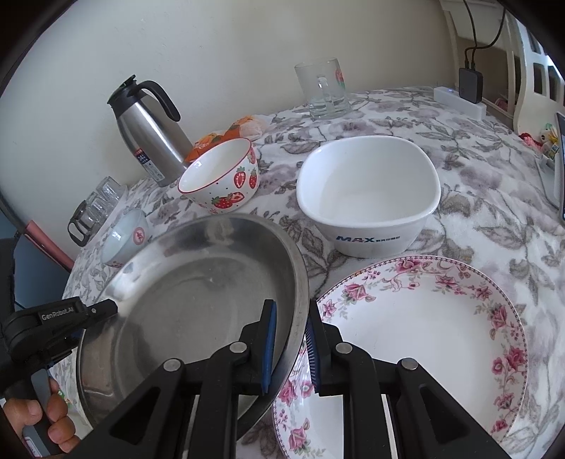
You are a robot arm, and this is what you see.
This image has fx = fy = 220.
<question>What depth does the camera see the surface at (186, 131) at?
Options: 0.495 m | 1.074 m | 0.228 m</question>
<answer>0.495 m</answer>
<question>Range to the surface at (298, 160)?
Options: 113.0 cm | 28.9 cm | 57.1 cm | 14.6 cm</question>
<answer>28.9 cm</answer>
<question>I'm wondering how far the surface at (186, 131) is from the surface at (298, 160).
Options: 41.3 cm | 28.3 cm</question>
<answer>41.3 cm</answer>
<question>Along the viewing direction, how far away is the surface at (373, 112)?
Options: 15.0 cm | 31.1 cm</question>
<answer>31.1 cm</answer>
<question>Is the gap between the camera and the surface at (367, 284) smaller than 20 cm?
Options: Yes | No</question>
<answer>Yes</answer>
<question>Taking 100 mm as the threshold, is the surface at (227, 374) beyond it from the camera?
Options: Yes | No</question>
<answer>No</answer>
